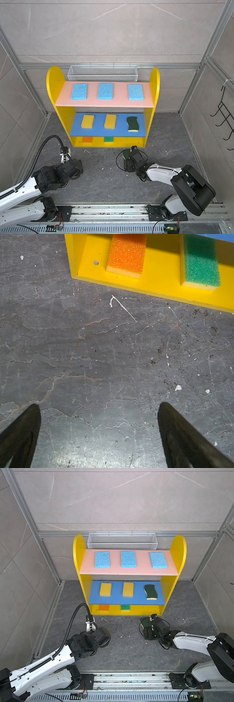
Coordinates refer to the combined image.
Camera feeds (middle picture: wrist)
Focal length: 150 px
gripper pushed 600 millimetres where it points... still short of the orange sponge seen at (x=127, y=250)? -> no
Does the orange sponge seen at (x=127, y=250) appear on the right-hand side relative to the gripper? -> yes
you need to point at the orange sponge seen at (x=127, y=250) - up or down in your camera picture? Reply in plain English. -> To point straight at the orange sponge seen at (x=127, y=250), the robot's hand shifts in its camera picture up.
